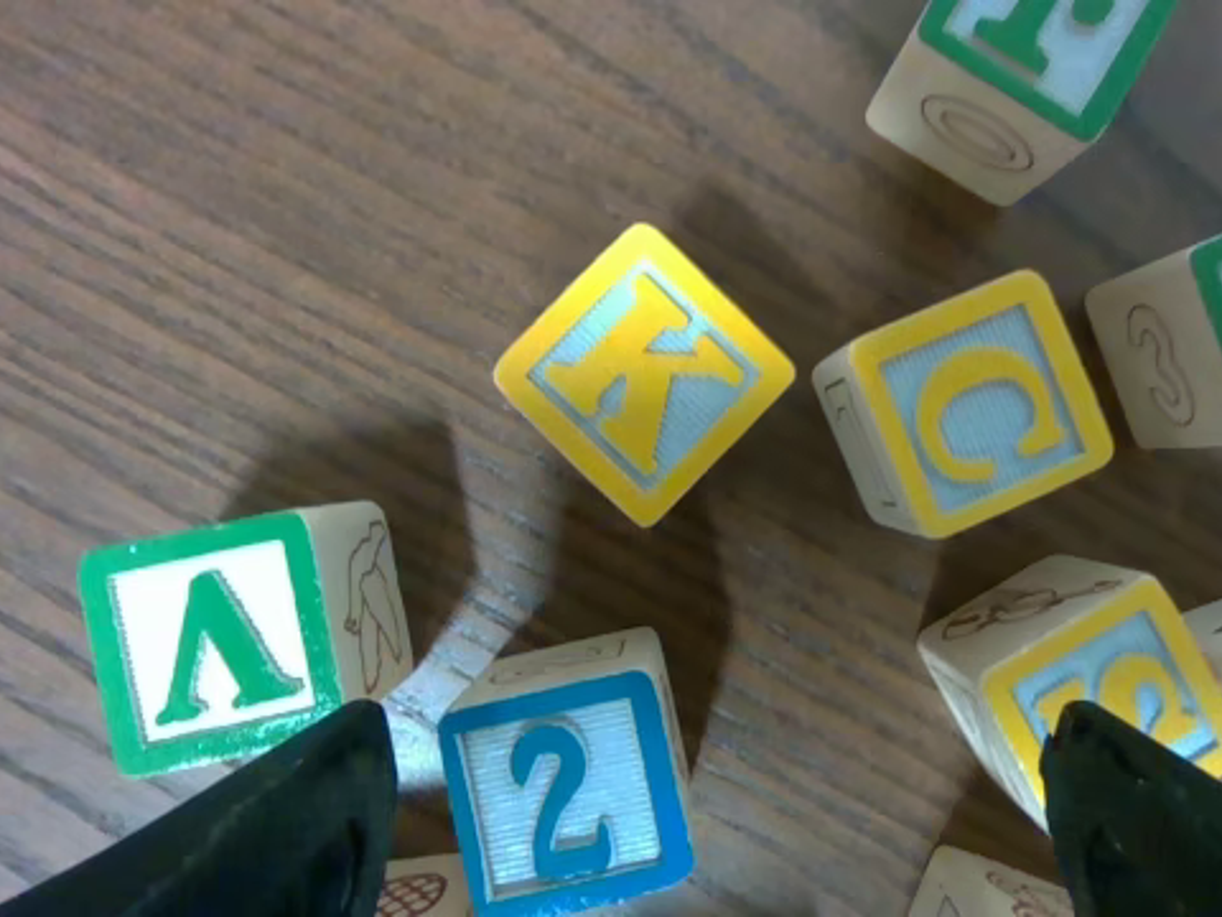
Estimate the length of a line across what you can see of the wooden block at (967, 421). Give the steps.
Actual size ≈ 3.0 cm
Endpoints: (920, 311), (1005, 510)
Apparent size = √((1005 - 920)² + (510 - 311)²) = 216 px
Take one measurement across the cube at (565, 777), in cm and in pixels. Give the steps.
Actual size ≈ 3.1 cm
Endpoints: (452, 800), (682, 754)
Apparent size = √((682 - 452)² + (800 - 754)²) = 235 px
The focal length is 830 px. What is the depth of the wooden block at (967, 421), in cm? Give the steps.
Depth = focal length × actual size / apparent size = 830 × 3.0 / 216 = 11.5 cm
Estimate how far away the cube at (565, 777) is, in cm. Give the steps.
Depth = focal length × actual size / apparent size = 830 × 3.1 / 235 = 10.9 cm
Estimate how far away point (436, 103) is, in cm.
13.9
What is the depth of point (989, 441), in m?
0.113
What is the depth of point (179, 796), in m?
0.135
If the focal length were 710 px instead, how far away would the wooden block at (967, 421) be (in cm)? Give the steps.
Depth = focal length × actual size / apparent size = 710 × 3.0 / 216 = 9.9 cm
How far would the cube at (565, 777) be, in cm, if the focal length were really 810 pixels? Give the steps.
Depth = focal length × actual size / apparent size = 810 × 3.1 / 235 = 10.7 cm
